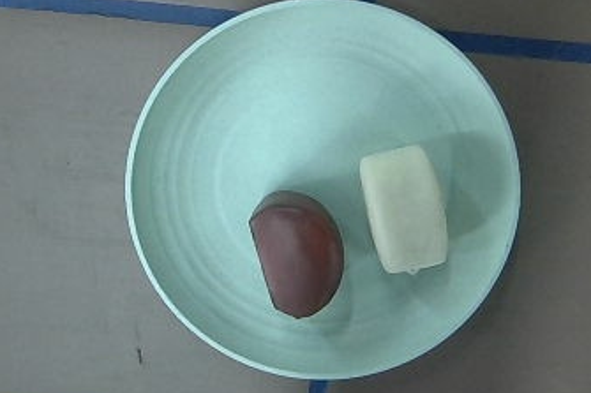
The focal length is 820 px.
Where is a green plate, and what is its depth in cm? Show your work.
Position in the image: (300, 87)
Edges: (126, 188), (519, 188)
Size in the image = 519 - 126 = 393 px
Actual size: about 20.0 cm
Depth = focal length * actual size / size in the image = 820 * 20.0 / 393 = 41.7 cm
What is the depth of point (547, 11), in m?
0.413
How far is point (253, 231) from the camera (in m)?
0.411
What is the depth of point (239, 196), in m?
0.443
